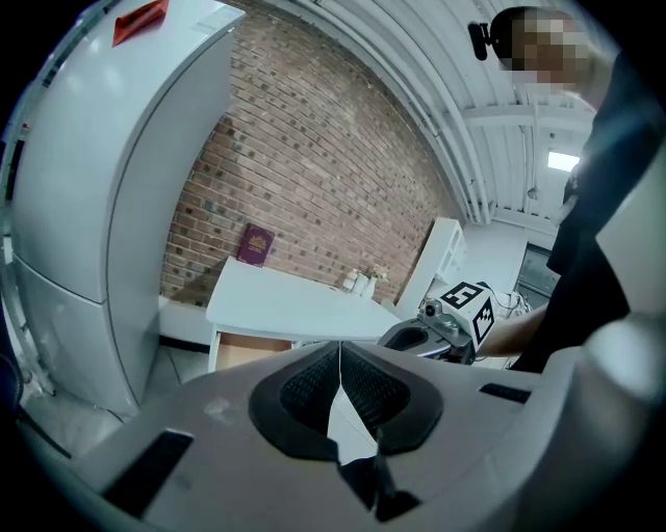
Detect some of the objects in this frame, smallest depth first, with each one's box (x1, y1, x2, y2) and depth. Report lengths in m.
- dark red book: [237, 223, 275, 267]; 0.825 m
- white shelf unit: [382, 217, 467, 320]; 1.526 m

